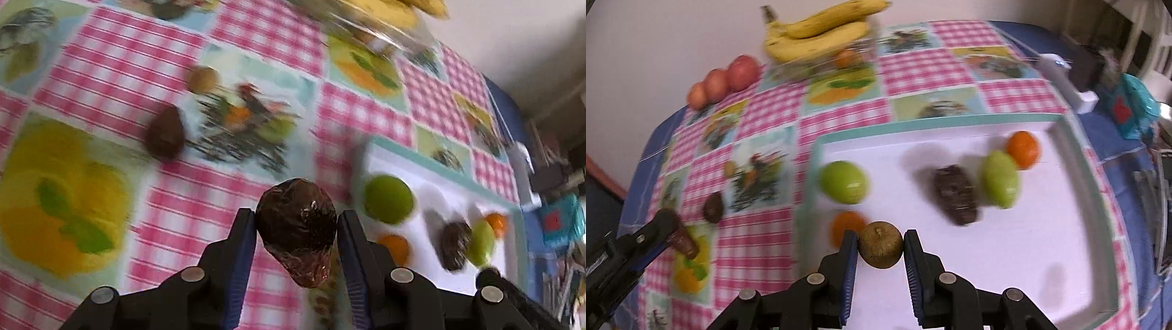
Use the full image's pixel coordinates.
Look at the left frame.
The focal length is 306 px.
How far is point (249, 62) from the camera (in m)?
0.286
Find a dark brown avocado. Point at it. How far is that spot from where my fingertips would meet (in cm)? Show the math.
Where the fingertips would meet: at (292, 215), depth: about 13.1 cm
Dark brown avocado: at (298, 232), depth: about 10.4 cm
Forward = object depth - fingertip depth = 10.4 - 13.1 = -2.7 cm
Right of the fingertips: about 0.2 cm
Down from the fingertips: about -0.1 cm
Total distance = sqrt(forward^2 + right^2 + down^2) = sqrt((-2.7)^2 + 0.2^2 + (-0.1)^2) = 2.7 cm
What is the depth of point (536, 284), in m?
0.339
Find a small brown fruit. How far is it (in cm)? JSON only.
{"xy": [204, 78], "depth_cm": 23.6}
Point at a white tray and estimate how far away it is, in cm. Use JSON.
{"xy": [447, 180], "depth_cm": 31.4}
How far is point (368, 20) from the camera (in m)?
0.332
